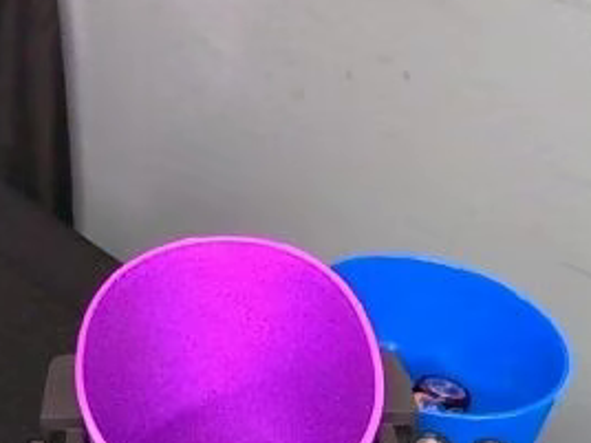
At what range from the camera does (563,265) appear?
2.096 ft

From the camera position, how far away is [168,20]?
82.8 centimetres

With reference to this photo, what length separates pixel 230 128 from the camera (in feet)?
2.71

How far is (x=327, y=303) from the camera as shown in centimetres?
16.5

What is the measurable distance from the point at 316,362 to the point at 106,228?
917mm

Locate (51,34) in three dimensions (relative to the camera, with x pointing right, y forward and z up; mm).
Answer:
(-265, 908, 203)

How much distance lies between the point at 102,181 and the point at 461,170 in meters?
0.51

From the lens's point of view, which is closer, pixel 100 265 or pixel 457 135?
pixel 100 265

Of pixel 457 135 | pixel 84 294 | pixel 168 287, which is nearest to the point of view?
pixel 168 287

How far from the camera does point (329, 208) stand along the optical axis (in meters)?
0.78

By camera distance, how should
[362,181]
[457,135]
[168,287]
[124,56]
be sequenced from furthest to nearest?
[124,56]
[362,181]
[457,135]
[168,287]

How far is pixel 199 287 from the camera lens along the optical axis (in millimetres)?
169

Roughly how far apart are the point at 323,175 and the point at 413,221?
0.308 ft

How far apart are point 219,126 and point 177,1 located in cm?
12.8

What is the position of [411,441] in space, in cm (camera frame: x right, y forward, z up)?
(1.8, 15.4, -3.6)

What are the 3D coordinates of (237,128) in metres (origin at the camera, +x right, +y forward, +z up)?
(-0.056, 0.819, 0.088)

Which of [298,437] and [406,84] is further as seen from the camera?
[406,84]

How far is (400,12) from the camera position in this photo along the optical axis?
640 mm

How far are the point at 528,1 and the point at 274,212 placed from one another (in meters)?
0.34

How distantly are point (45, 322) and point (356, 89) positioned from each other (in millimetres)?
337

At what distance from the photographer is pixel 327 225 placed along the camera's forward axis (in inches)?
31.01

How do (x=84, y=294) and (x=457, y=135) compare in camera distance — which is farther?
(x=457, y=135)

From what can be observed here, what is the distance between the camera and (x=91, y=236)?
3.595 ft
